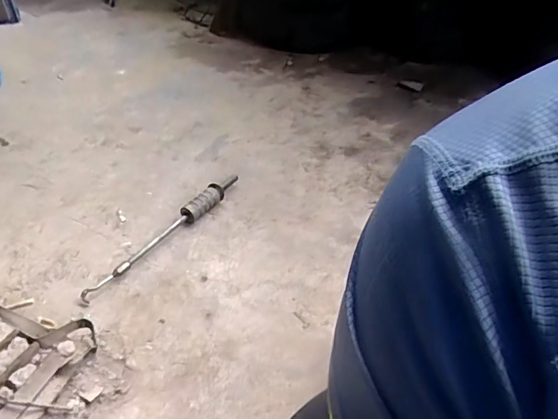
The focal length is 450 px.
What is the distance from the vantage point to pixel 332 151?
140.7 cm

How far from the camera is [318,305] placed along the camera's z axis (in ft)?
3.099

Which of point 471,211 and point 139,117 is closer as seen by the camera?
point 471,211

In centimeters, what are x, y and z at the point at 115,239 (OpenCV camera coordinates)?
(-39.6, 7.3, 108.8)

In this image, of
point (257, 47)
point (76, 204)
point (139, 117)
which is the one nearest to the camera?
point (76, 204)

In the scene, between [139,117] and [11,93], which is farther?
[11,93]

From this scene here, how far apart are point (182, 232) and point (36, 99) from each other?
3.443 feet

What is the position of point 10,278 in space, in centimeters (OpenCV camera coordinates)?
(-58.7, 15.0, 98.7)

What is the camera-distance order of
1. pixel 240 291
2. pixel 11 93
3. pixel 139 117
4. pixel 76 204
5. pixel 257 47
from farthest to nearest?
pixel 257 47
pixel 11 93
pixel 139 117
pixel 76 204
pixel 240 291

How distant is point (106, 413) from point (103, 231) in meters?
0.471

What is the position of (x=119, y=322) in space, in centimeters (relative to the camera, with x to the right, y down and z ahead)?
(-32.0, 22.6, 90.2)

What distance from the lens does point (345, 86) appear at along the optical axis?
1848 millimetres

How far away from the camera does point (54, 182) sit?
1255 mm

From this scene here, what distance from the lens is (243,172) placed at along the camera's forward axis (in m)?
1.290

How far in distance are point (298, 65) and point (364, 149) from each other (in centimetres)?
71.8

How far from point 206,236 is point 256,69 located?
103.2cm

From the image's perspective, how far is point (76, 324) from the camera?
0.847 m

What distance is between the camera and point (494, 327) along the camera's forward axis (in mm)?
152

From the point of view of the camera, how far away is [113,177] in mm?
1276

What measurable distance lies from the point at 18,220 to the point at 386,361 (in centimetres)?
118.8

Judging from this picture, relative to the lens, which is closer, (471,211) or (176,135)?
(471,211)

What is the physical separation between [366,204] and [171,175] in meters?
0.556

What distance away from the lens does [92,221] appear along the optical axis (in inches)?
44.30
